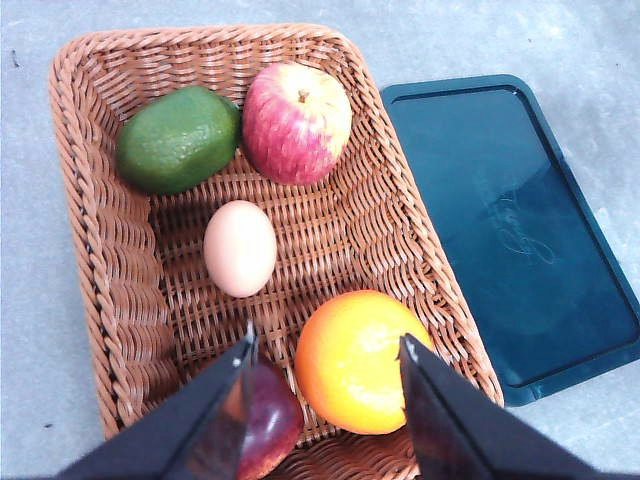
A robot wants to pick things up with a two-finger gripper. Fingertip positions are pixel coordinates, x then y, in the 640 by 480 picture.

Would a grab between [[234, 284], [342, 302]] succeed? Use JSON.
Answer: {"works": false, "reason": "finger_hits_object"}

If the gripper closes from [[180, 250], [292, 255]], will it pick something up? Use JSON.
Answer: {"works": true}

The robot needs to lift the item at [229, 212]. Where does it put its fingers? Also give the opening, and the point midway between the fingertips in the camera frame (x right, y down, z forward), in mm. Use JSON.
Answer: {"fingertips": [[185, 255], [288, 259]], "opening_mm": 64, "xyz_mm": [-60, 12, 290]}

